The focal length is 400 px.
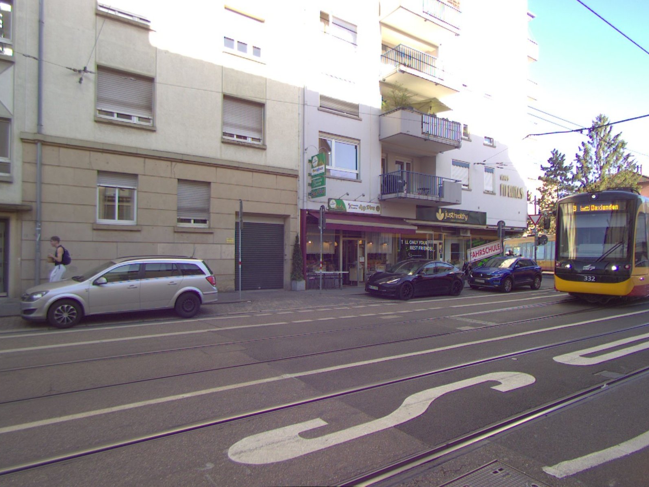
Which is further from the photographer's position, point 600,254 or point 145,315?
point 600,254

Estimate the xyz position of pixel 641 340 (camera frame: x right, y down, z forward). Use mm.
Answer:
(5413, 1592, 6956)

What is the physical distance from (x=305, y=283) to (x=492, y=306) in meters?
8.27

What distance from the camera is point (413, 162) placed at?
881 inches

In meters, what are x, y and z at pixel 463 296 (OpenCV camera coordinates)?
(5.17, 1.88, 15.00)

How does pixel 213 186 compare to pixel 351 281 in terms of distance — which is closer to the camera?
pixel 213 186

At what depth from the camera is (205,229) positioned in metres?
14.3

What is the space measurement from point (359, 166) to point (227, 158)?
650 cm

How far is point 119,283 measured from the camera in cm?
925

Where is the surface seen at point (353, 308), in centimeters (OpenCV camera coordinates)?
(81, 177, 1132)

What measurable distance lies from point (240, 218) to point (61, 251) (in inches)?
246

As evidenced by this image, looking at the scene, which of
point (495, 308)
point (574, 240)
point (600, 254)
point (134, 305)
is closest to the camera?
point (134, 305)

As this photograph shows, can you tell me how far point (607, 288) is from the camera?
12.0 meters

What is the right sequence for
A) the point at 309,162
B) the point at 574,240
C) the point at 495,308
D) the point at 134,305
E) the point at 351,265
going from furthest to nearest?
the point at 351,265 > the point at 309,162 > the point at 574,240 > the point at 495,308 > the point at 134,305

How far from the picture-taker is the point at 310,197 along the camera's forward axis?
55.9 feet

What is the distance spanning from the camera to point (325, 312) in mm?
10263

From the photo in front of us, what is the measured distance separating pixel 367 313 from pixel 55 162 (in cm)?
1012

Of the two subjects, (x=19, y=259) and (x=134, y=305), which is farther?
(x=19, y=259)

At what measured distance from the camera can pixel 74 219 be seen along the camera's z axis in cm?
1207

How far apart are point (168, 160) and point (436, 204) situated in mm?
13957

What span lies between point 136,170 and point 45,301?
5815 mm

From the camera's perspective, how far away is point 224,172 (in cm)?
1481

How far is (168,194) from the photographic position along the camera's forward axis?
1364 cm
